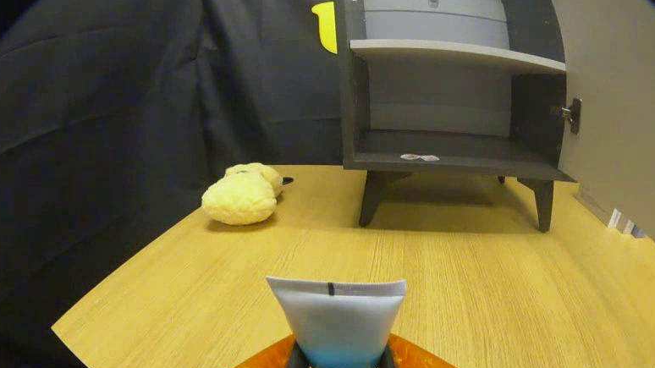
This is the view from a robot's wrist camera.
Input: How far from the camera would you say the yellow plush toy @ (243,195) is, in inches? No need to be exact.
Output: Looks like 17 in.
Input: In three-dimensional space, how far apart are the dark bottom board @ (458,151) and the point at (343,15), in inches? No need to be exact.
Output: ~12 in
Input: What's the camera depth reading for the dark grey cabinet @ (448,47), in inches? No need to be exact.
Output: Estimated at 12 in.
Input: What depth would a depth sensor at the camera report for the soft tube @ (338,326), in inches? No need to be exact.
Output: Estimated at 4 in.
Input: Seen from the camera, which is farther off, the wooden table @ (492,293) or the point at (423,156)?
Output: My answer is the point at (423,156).
